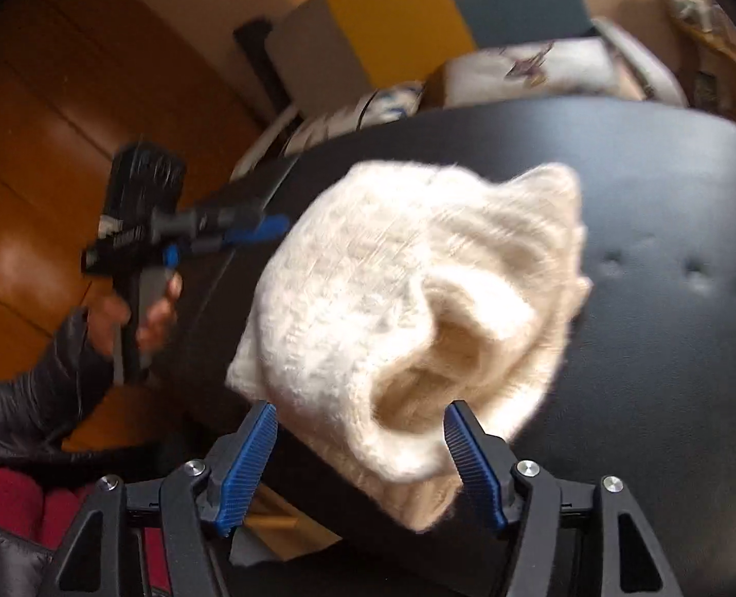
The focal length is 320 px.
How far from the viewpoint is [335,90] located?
1.05 meters

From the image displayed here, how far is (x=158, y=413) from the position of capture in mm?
1238

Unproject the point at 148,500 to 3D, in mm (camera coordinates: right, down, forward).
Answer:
(-60, 54, 57)

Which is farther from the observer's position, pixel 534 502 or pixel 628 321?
pixel 628 321

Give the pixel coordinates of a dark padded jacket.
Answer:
(1, 412)

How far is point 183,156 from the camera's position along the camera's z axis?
120.8 centimetres

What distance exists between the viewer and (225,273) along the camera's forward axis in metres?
0.58

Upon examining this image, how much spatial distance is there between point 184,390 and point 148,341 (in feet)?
0.97

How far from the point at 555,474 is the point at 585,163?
324 millimetres

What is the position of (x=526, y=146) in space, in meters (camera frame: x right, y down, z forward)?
(0.205, -0.200, 0.337)

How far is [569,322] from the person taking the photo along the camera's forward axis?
21.6 centimetres

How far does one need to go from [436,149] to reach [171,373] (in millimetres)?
617

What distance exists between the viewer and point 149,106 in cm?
101.3

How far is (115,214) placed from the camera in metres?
0.19

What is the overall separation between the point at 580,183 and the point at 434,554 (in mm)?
378

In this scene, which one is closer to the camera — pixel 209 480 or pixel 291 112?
pixel 209 480

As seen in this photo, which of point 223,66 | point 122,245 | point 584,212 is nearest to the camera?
point 122,245

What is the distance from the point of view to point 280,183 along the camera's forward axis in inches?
26.45
